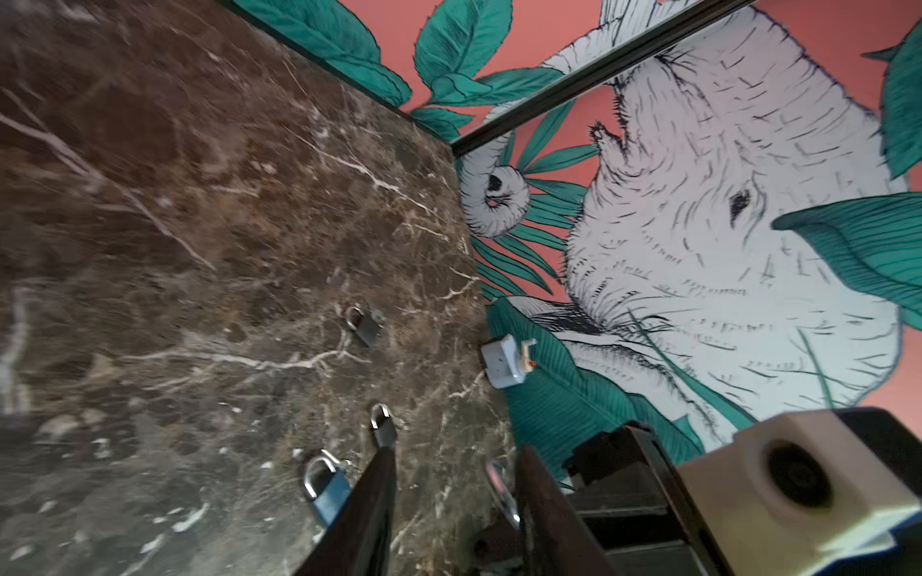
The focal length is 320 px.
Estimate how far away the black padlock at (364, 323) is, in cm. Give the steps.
Real span ≈ 5.0 cm
Edges: (350, 307), (377, 338)
Span in the image = √((377 - 350)² + (338 - 307)²) = 41 px
Depth = focal length · real span / span in the image = 320 · 5.0 / 41 = 39.0 cm
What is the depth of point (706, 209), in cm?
57.1
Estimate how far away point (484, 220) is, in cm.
80.2
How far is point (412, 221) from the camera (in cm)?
56.0
